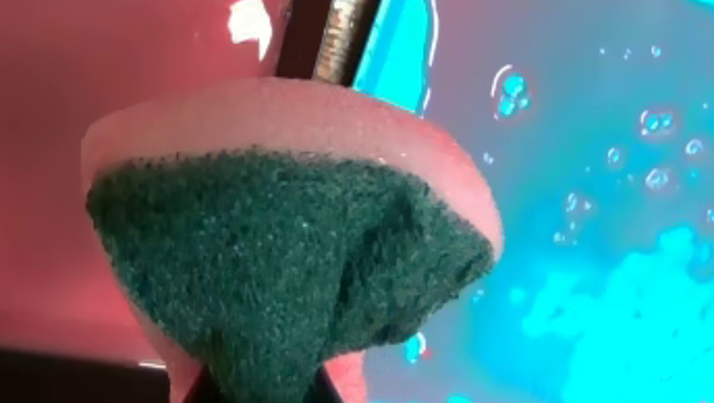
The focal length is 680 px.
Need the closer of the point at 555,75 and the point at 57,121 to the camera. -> the point at 57,121
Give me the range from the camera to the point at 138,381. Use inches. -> 11.4 inches
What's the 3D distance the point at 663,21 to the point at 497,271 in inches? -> 5.1 inches
